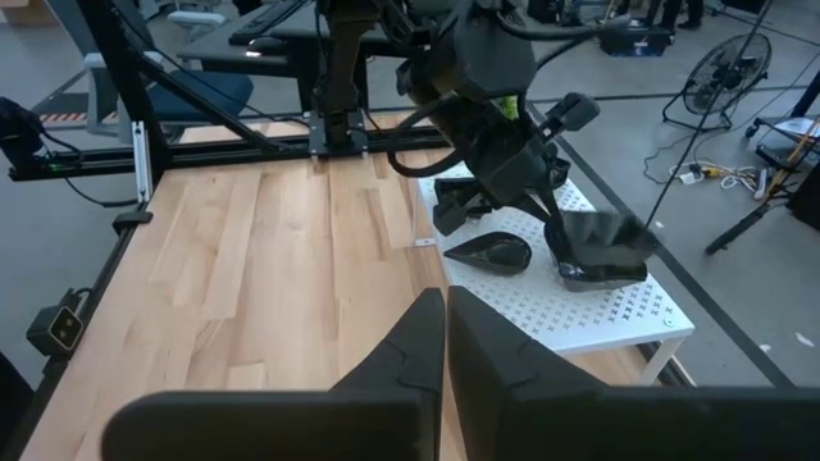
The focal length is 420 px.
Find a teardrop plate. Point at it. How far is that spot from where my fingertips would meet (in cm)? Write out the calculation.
Where the fingertips would meet: pixel (447, 303), depth: about 10.9 cm
Teardrop plate: pixel (493, 251), depth: about 44.8 cm
Forward = object depth - fingertip depth = 44.8 - 10.9 = 33.9 cm
Right of the fingertips: about 8.3 cm
Down from the fingertips: about 0.2 cm
Distance = sqrt(forward^2 + right^2 + down^2) = sqrt(33.9^2 + 8.3^2 + 0.2^2) = 34.9 cm
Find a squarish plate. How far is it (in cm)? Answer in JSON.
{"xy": [602, 247], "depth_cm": 42.4}
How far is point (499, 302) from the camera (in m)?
0.420
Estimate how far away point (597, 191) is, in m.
2.343
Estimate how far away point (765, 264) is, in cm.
191.2
